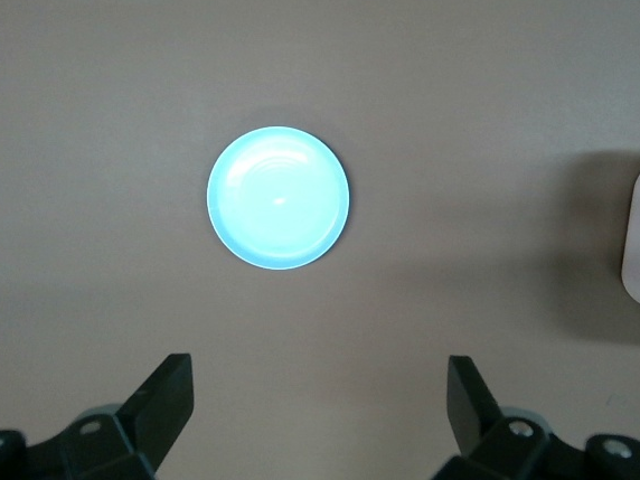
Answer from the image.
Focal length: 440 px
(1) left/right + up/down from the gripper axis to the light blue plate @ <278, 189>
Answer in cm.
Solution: left 8.2, up 6.1
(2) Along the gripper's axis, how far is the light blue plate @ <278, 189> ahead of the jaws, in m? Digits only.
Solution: 0.421
